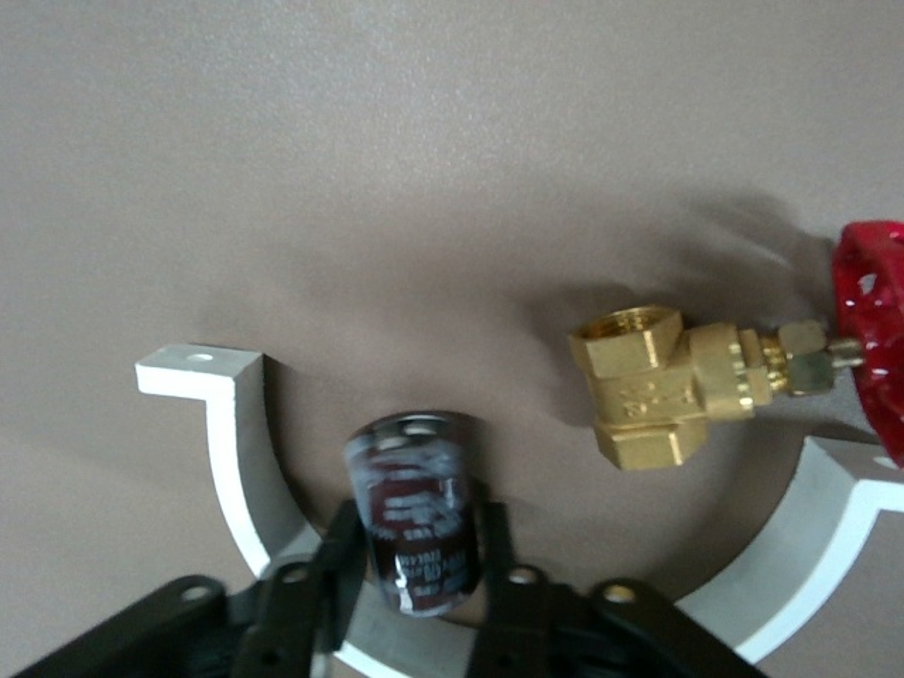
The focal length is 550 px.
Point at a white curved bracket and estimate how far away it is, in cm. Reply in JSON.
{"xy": [764, 596], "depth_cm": 13.9}
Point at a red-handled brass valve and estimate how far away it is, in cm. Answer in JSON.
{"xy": [664, 377], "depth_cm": 12.2}
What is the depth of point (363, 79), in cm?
13.4
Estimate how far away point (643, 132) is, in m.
0.13
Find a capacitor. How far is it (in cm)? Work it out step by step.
Pixel: (406, 459)
Opposite edges: (403, 414), (422, 617)
Size in the image = sqrt((422 - 403)^2 + (617 - 414)^2) = 204 px
True size: about 5.1 cm
Distance = focal length * true size / size in the image = 550 * 5.1 / 204 = 13.8 cm
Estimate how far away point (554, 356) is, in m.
0.15
